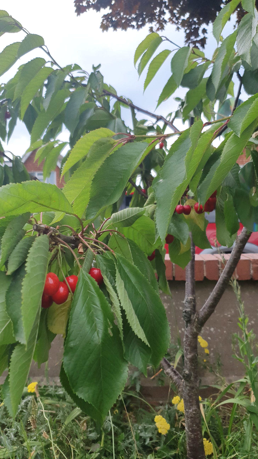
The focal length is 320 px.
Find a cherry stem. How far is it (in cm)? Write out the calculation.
Pixel: (62, 271)
Endpoints: (58, 245), (72, 298)
Span in the image = √((72 - 58)² + (298 - 245)²) = 55 px
Actual span ≈ 6.8 cm
Depth = focal length · actual span / span in the image = 320 · 6.8 / 55 = 39.6 cm
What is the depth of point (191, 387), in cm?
55.6
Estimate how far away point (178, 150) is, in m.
0.396
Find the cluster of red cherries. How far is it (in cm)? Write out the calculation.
Pixel: (62, 287)
Endpoints: (41, 298), (101, 271)
Span in the image = √((101 - 41)² + (298 - 271)²) = 66 px
Actual span ≈ 8.0 cm
Depth = focal length · actual span / span in the image = 320 · 8.0 / 66 = 38.8 cm
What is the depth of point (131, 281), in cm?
39.5
